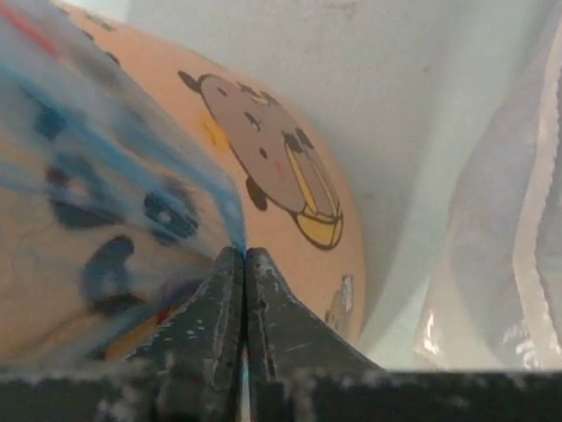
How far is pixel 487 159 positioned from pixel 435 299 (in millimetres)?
49

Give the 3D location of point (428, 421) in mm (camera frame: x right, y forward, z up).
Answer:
(8, 34, -11)

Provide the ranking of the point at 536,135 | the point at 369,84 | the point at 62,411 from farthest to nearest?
the point at 369,84
the point at 536,135
the point at 62,411

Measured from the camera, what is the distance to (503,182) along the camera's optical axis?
18.6 centimetres

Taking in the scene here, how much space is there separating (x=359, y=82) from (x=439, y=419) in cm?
26.3

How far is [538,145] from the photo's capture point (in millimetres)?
178

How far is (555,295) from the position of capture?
0.543ft

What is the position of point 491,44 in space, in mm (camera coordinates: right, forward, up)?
(89, 258, 71)

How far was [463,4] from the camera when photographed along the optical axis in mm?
263

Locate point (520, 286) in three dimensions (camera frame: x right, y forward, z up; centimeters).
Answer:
(6.6, 17.3, -2.1)

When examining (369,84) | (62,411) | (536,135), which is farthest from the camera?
(369,84)

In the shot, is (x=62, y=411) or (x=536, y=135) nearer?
(x=62, y=411)

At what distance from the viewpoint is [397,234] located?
0.28 meters

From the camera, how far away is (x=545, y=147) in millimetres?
176

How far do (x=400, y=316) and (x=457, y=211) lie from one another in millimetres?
94

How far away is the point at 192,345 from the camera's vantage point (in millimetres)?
87

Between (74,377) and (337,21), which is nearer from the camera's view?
(74,377)

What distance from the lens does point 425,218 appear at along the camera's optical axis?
0.28m

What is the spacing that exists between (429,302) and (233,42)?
17.6 centimetres

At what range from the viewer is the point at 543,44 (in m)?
0.19

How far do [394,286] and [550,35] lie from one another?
13.3 cm
